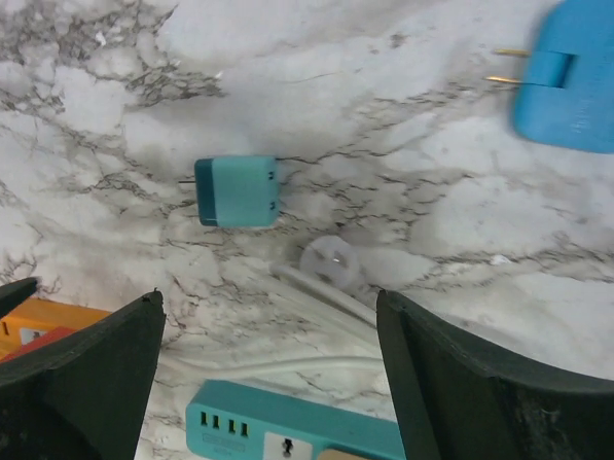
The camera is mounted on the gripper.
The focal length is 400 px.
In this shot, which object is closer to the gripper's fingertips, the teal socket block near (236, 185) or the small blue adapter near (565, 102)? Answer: The teal socket block.
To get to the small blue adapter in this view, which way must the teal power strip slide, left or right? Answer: Right.
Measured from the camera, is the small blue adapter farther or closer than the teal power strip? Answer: Closer.
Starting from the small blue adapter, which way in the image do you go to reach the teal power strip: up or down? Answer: Down.
